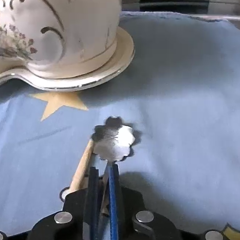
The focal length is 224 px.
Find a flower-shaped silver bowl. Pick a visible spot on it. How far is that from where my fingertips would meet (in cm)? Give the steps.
Where the fingertips would meet: pixel (106, 180), depth ≈ 12.9 cm
Flower-shaped silver bowl: pixel (117, 143), depth ≈ 14.3 cm
Ahead = object depth - fingertip depth = 14.3 - 12.9 = 1.4 cm
Right of the fingertips ≈ 0.7 cm
Down from the fingertips ≈ -2.1 cm
Distance = sqrt(ahead^2 + right^2 + down^2) = sqrt(1.4^2 + 0.7^2 + (-2.1)^2) = 2.6 cm
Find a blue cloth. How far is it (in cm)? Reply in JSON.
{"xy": [195, 97], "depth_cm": 16.0}
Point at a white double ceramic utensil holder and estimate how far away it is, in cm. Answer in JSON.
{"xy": [17, 14], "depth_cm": 11.2}
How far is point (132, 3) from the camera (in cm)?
49.1
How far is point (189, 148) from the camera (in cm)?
13.5
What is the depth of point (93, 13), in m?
0.124
